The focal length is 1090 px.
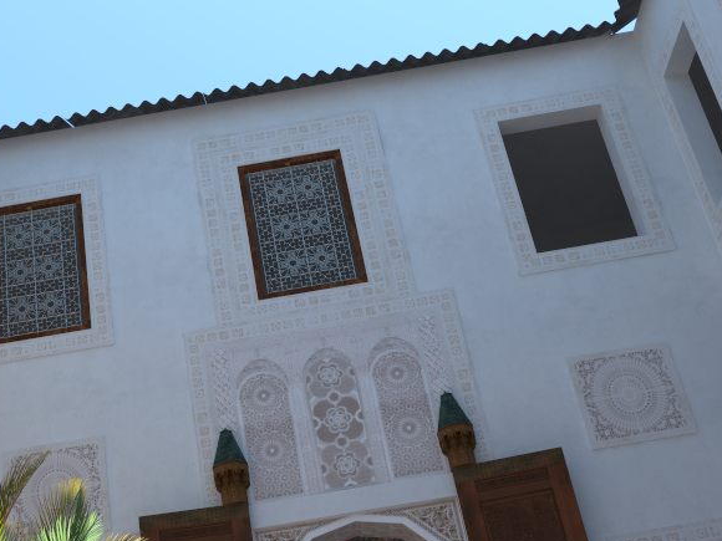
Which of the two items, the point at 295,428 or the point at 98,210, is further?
the point at 98,210

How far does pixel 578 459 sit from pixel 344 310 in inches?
60.3

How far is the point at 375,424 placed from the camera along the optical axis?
232 inches

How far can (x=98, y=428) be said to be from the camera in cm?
591

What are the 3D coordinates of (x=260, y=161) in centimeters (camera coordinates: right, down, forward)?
(-63, -68, 683)

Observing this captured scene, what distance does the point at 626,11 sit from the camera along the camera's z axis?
7.16m

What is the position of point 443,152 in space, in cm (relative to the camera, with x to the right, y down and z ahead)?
(50, -72, 684)

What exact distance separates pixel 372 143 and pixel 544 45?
56.5 inches

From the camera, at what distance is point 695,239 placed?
649 centimetres

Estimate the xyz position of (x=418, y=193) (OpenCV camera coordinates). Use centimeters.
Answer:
(34, -46, 669)

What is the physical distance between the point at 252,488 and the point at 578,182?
414cm

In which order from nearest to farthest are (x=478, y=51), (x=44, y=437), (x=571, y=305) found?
1. (x=44, y=437)
2. (x=571, y=305)
3. (x=478, y=51)

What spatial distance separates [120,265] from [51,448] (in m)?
1.21

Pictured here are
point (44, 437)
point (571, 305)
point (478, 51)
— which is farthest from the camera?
point (478, 51)

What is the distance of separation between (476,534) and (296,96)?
10.1 feet

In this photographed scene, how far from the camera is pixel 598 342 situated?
6.15 m

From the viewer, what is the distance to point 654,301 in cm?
628

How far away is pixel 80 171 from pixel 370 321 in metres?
2.13

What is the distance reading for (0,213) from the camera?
6.69 meters

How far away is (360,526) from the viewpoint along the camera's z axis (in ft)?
18.8

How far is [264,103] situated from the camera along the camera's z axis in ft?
23.2

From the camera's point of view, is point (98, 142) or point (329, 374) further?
point (98, 142)

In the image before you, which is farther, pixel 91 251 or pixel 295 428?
pixel 91 251
